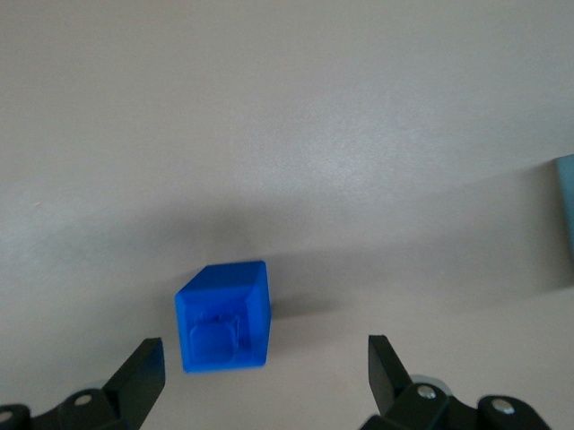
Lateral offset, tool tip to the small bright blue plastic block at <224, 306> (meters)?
left 0.026
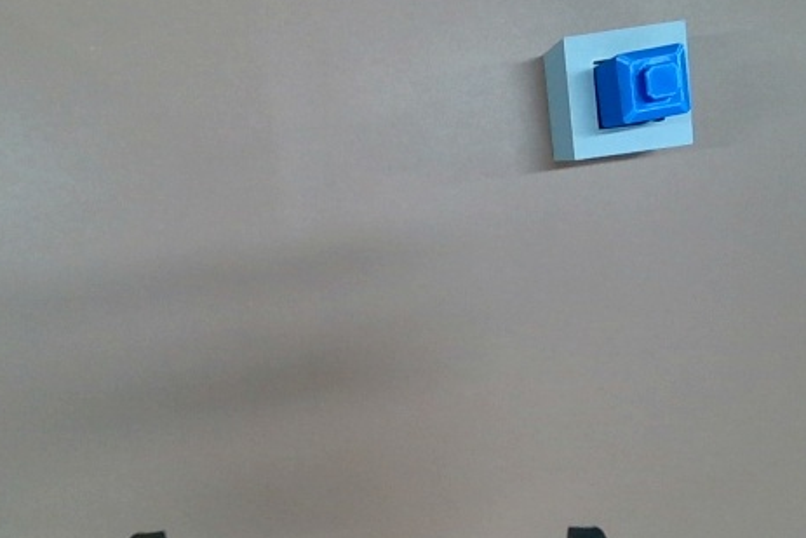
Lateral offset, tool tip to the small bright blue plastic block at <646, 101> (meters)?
right 0.169
